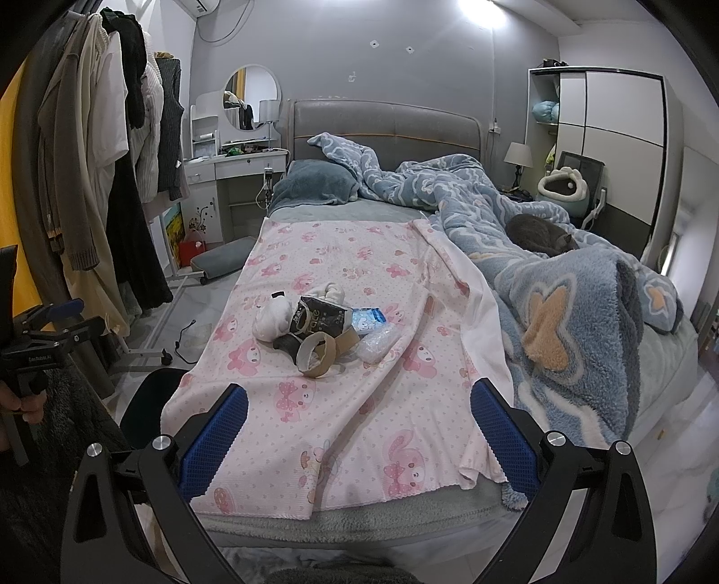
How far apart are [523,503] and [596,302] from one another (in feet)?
0.63

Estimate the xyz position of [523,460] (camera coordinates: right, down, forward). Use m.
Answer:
(0.048, 0.046, 0.060)

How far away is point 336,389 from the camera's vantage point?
300mm

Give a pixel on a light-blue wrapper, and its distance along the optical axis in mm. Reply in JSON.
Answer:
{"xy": [369, 319], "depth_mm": 408}

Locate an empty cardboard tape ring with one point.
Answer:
(316, 357)

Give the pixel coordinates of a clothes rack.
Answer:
(112, 180)

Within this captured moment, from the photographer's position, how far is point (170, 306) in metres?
1.15

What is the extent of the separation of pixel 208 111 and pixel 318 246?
1771 millimetres

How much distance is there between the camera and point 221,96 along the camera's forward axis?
55.14 inches

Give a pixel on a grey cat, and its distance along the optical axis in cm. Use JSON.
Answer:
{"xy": [542, 234], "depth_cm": 76.2}

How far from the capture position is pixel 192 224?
1.62 m

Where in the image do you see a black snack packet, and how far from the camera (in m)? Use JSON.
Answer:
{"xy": [321, 321], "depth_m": 0.346}

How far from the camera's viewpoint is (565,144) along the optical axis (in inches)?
61.55

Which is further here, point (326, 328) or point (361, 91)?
point (361, 91)

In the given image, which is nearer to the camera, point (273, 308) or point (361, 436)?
point (361, 436)

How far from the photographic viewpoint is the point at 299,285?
51.3cm

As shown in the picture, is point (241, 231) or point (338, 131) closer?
point (338, 131)

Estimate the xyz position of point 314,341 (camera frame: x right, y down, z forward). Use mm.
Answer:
(-54, 47, 334)

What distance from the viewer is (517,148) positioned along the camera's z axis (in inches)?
73.30

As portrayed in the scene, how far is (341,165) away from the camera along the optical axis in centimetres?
132.6

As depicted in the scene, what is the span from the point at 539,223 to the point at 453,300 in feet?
2.12

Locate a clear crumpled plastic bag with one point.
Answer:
(380, 344)

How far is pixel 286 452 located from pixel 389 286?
0.37 m
